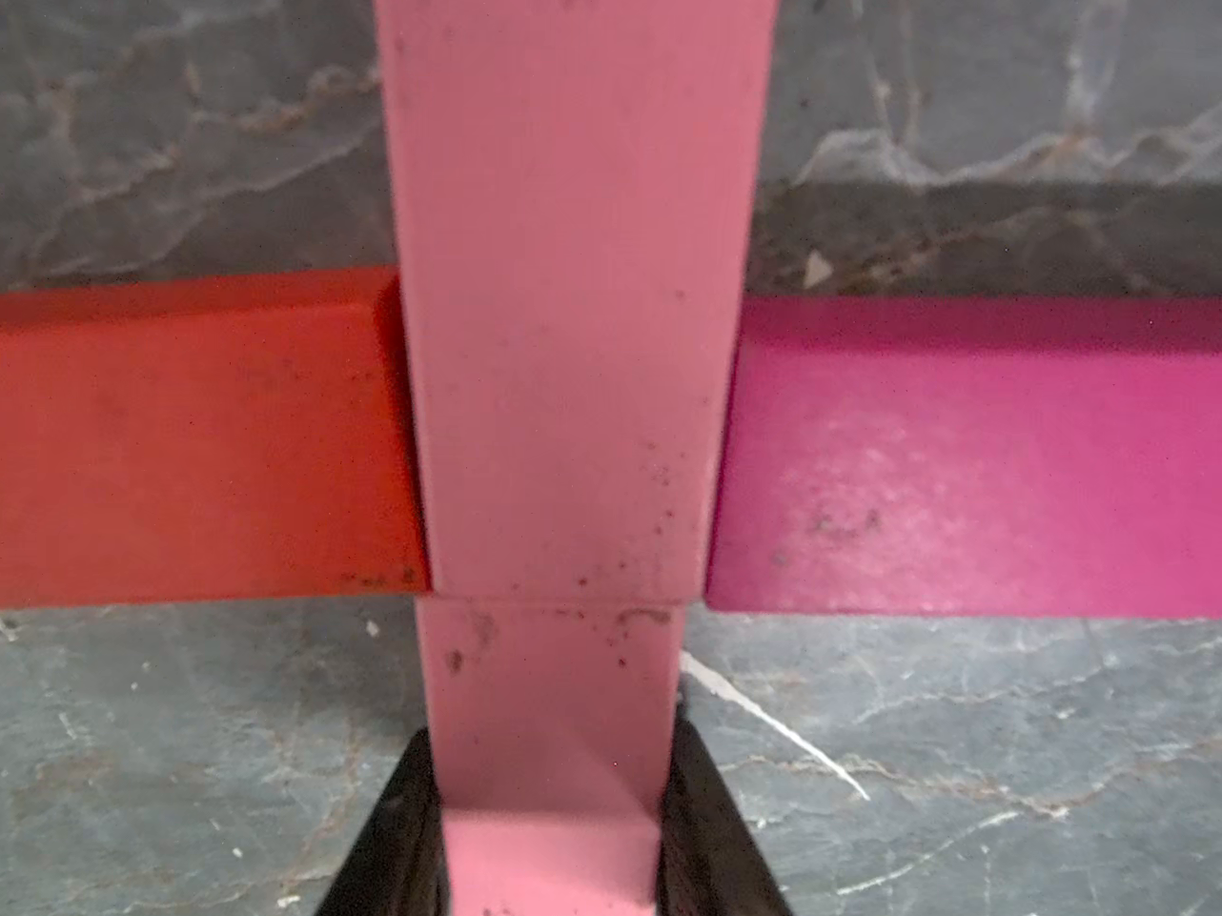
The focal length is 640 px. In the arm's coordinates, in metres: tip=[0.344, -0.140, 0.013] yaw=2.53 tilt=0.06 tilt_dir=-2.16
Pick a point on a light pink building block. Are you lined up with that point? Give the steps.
Light pink building block: at (553, 882)
Where the gripper would land: (554, 771)
Error right in the picture ≈ 0.000 m
Error up in the picture ≈ -0.003 m
Picture right, in the arm's axes = (cos(yaw), sin(yaw)) = (cos(2.53), sin(2.53)) = (-0.819, 0.574)
Picture up, in the arm's axes = (-sin(yaw), cos(yaw)) = (-0.574, -0.819)
Move = error right × picture right + error up × picture up = 0.000 × (-0.819, 0.574) + (-0.003) × (-0.574, -0.819) = (0.002, 0.002) m
New position = tip + move = (0.344, -0.140) + (0.002, 0.002) = (0.346, -0.138) m
Distance to move = √(0.002² + 0.002²) = 0.003 m
Lined up (within 0.02 m)? 0.003 < 0.02, so yes
